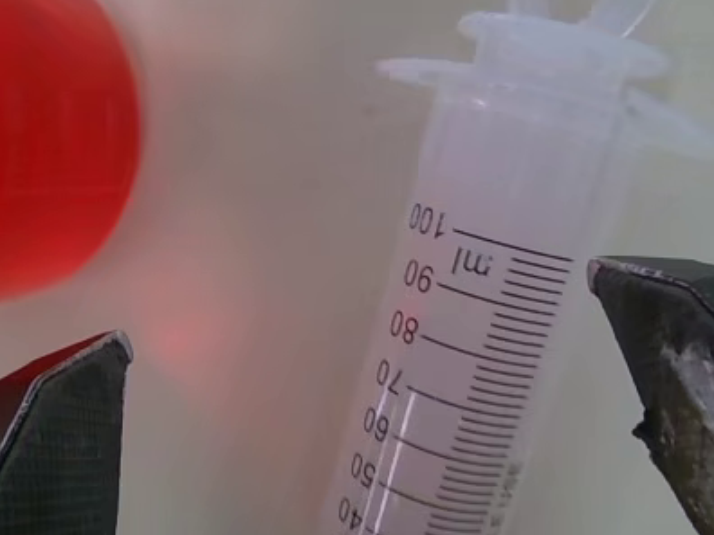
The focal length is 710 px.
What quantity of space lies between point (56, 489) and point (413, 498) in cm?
5.6

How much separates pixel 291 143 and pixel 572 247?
5.1 cm

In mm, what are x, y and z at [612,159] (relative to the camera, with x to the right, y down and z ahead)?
(36, -15, 106)

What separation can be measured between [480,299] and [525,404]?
1.6 centimetres

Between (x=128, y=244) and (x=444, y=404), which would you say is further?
(x=128, y=244)

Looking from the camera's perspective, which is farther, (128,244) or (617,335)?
(128,244)

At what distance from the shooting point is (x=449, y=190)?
102 mm

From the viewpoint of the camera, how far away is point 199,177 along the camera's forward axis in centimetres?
13.0

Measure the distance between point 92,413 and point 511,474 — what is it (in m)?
0.061

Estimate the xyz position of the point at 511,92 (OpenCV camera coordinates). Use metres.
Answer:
(0.021, -0.024, 0.102)

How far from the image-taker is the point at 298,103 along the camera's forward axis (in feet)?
0.411

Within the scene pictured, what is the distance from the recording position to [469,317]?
0.101 meters

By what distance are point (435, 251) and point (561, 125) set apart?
25 millimetres

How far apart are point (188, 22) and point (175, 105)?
0.015 meters

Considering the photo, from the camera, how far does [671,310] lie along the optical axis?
83 millimetres

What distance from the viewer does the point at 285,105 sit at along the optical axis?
12.6 cm

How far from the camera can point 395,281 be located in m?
0.108

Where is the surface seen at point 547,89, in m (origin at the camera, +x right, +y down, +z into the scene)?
(0.026, -0.025, 0.102)

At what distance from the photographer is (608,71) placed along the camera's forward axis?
0.103 m

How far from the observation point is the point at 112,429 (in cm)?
9.2
